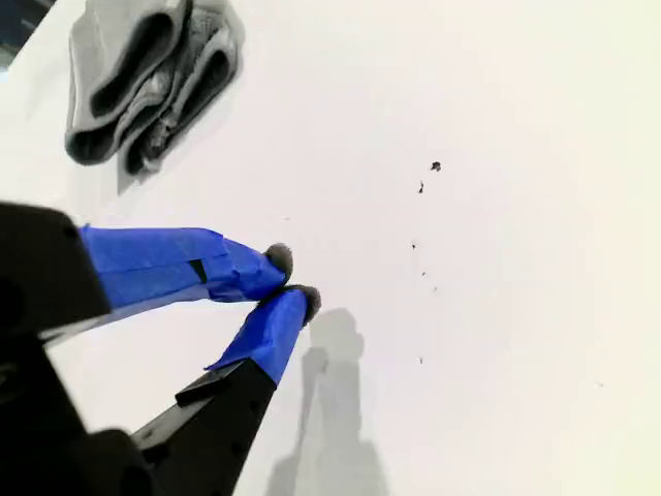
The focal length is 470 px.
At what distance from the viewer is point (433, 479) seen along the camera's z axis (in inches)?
4.81

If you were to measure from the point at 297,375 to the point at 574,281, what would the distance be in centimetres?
9.1

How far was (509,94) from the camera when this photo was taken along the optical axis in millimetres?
146

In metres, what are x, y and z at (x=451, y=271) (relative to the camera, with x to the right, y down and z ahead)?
(0.035, 0.007, 0.138)

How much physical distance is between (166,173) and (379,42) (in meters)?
0.135

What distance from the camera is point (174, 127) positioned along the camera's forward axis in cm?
25.8

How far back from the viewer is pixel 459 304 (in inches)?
5.25

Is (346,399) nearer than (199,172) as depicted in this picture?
Yes

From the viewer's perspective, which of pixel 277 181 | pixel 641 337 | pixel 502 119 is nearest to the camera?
pixel 641 337

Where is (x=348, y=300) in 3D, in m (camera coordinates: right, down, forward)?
(0.005, 0.018, 0.156)

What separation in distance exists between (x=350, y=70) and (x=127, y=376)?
16.8cm

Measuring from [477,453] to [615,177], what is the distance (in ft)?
0.257

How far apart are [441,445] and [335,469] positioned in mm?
35

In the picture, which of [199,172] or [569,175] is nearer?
[569,175]

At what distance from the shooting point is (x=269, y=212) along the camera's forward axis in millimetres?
195

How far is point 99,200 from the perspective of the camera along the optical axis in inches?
11.39

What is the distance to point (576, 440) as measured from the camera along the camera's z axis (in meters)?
0.106

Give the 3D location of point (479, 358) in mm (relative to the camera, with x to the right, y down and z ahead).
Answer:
(39, 30, 125)

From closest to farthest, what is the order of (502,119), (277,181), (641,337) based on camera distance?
(641,337) → (502,119) → (277,181)

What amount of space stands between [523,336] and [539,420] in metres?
0.020

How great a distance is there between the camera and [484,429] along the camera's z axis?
0.389 ft

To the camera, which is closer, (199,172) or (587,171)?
(587,171)

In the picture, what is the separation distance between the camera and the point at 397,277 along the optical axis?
14.8 centimetres
